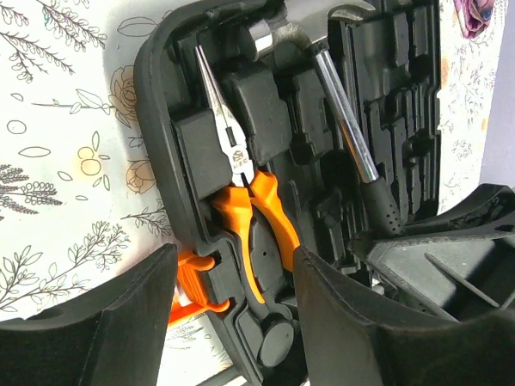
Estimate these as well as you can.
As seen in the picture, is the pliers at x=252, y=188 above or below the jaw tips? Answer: Above
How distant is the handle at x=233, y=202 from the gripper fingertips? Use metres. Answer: 0.037 metres
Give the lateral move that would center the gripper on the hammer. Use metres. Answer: Right by 0.037 metres
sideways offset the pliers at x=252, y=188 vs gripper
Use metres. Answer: Right by 0.010 metres
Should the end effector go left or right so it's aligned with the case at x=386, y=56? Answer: Right
